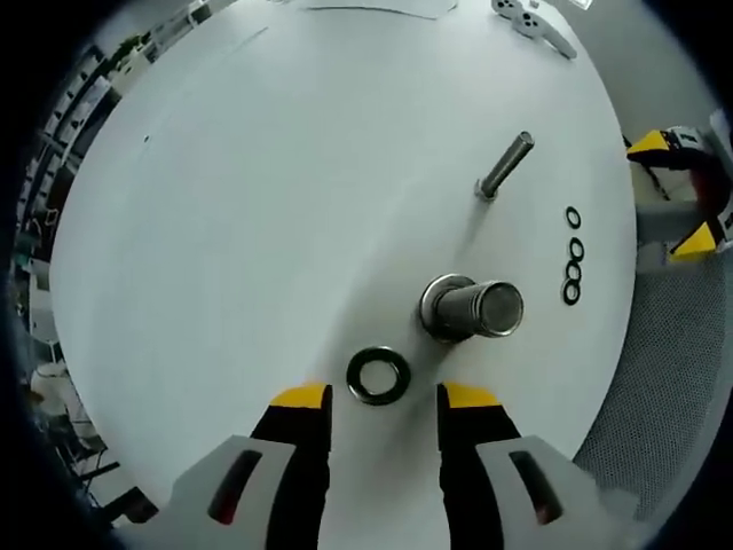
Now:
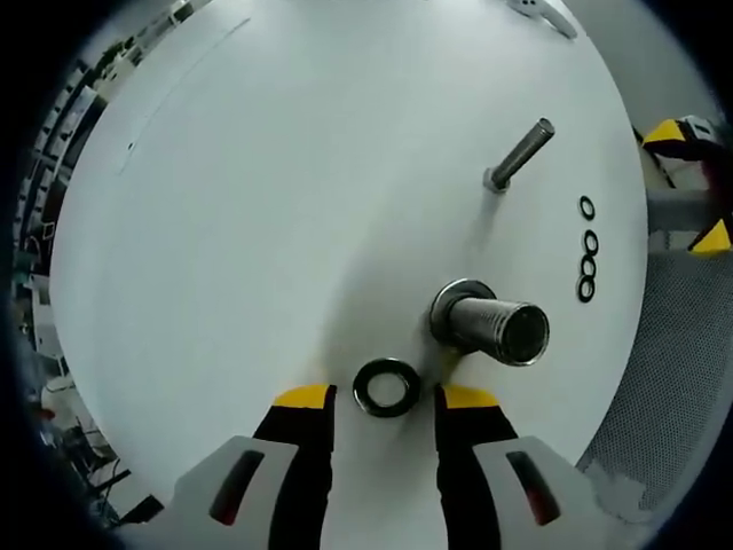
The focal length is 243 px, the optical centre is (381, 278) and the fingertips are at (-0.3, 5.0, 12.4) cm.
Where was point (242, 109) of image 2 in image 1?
[256, 113]
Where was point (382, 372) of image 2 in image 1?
[374, 360]
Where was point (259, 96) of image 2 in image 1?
[273, 103]
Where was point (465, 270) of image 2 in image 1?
[453, 269]
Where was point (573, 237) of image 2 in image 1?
[558, 244]
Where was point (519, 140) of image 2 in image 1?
[504, 152]
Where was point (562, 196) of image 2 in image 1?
[549, 205]
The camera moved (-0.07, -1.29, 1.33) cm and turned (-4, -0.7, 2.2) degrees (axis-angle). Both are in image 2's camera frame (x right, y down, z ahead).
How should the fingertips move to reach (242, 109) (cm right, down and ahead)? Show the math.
Match in image 1: (256, 113)
Lens distortion: too large to triangulate
Estimated depth ~ 13.9 cm
Right of the camera ~ -11.5 cm
Down from the camera ~ -14.0 cm
Offset = (right, down, depth) - fingertips = (-11.5, -14.0, 13.9) - (-0.3, 5.0, 12.4) = (-11.2, -19.0, 1.5) cm
If I closed now, would that point be between the fingertips? no
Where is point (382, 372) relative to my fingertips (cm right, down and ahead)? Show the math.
Match in image 1: (374, 360)
Lens distortion: small
Corrected for the turn = (374, 360) rotated by (4, 0.7, -2.2) degrees = (380, 342)
Parallax in y = 342 - 372 = -30 px
Pixels from centre = 342 - 278 = 64 px
Depth = (focal length * move down - pixels from centre * move ahead) / parallax = (243 * (-1.29) - 64 * 1.33) / (-30) = (-313.47 - 85.12) / (-30) = -398.59 / (-30) = 13.3 cm
Right of the camera ~ 0.1 cm
Down from the camera ~ 5.4 cm
Offset = (right, down, depth) - fingertips = (0.1, 5.4, 13.3) - (-0.3, 5.0, 12.4) = (0.4, 0.4, 0.9) cm
If I closed now, would that point be between the fingertips? maybe
